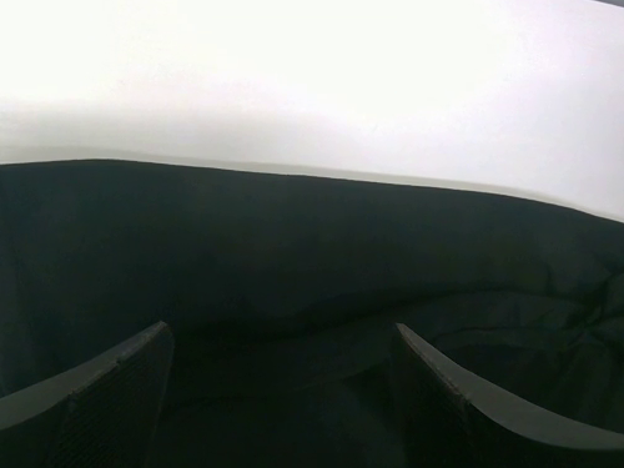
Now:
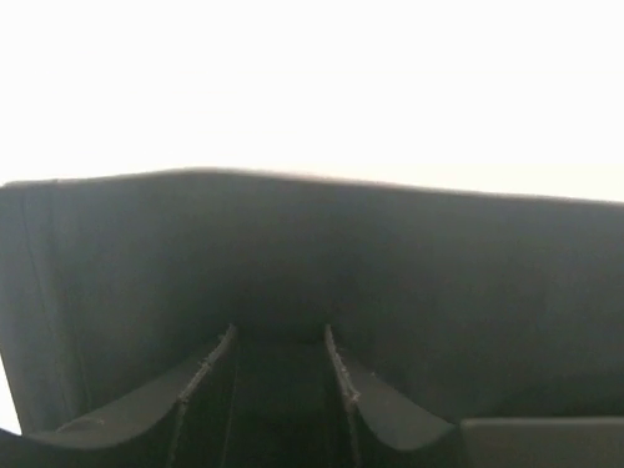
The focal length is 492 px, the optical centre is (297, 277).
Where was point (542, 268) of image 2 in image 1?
[305, 206]
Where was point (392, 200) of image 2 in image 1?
[201, 171]
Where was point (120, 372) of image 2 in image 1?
[36, 307]
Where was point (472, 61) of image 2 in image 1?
[231, 88]
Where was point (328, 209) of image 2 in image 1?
[161, 180]
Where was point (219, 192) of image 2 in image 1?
[88, 175]
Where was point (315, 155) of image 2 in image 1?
[146, 150]
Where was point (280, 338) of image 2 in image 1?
[146, 270]
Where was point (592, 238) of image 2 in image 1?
[330, 184]
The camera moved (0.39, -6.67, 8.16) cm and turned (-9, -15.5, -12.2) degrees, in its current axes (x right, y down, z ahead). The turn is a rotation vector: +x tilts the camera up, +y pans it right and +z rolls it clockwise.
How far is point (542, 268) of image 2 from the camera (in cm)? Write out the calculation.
In image 1: (305, 206)
Lens distortion: small
Without the rotation = (305, 206) rotated by (9, 15.5, 12.2) degrees = (469, 138)
Parallax in y = 138 - 268 = -130 px
Pixels from centre = 138 - 277 = -139 px
Depth = (focal length × move down - pixels from centre × move ahead) / parallax = (492 × (-6.67) - (-139) × 8.16) / (-130) = (-3281.64 - (-1134.24)) / (-130) = -2147.4 / (-130) = 16.5 cm
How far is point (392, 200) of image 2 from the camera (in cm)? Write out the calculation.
In image 1: (201, 171)
Lens distortion: small
Without the rotation = (201, 171) rotated by (9, 15.5, 12.2) degrees = (367, 84)
Parallax in y = 84 - 200 = -116 px
Pixels from centre = 84 - 277 = -193 px
Depth = (focal length × move down - pixels from centre × move ahead) / parallax = (492 × (-6.67) - (-193) × 8.16) / (-116) = (-3281.64 - (-1574.88)) / (-116) = -1706.76 / (-116) = 14.7 cm
